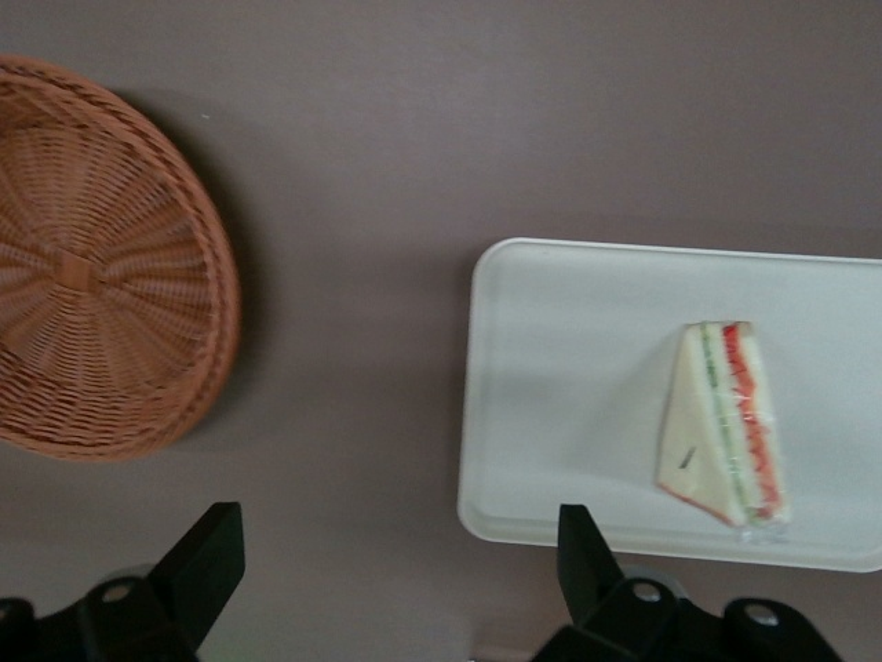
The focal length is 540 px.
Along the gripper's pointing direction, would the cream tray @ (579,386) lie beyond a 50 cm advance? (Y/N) N
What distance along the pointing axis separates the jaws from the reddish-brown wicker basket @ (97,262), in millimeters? 269 mm
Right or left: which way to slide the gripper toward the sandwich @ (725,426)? right
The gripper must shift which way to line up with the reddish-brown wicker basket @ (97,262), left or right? left
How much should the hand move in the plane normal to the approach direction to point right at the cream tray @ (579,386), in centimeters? right by 12.2 cm and down by 3.1 cm
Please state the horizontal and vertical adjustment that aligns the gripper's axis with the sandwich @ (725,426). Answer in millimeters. right by 199 mm and down by 37 mm
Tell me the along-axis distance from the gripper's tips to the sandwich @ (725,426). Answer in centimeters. 18.4 cm
